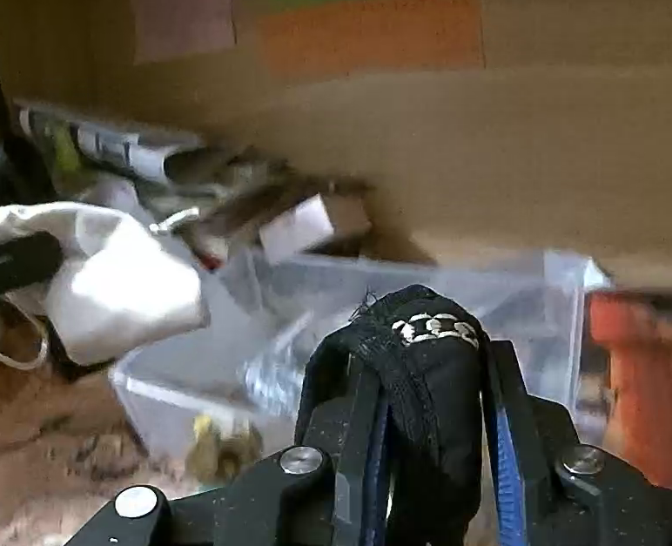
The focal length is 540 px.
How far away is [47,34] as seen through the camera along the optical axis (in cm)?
50.3

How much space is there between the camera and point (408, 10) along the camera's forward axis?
0.382 meters

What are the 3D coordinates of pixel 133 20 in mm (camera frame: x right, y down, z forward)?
(-233, -266, 515)

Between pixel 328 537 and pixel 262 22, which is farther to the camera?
pixel 262 22

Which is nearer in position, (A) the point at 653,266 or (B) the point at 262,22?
(A) the point at 653,266

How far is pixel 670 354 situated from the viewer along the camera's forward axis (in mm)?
336

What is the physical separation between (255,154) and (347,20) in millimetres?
165

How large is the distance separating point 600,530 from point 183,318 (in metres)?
0.149

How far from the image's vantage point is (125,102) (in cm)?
57.5

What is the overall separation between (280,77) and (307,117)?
0.147 feet

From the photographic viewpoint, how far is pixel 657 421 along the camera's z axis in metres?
0.284

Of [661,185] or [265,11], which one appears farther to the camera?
[265,11]

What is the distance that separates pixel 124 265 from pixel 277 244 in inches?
10.46

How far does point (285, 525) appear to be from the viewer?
0.070 m

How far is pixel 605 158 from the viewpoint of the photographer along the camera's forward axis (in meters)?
0.363

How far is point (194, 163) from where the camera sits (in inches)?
18.17

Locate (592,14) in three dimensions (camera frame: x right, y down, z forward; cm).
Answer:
(17.6, -18.3, 31.6)
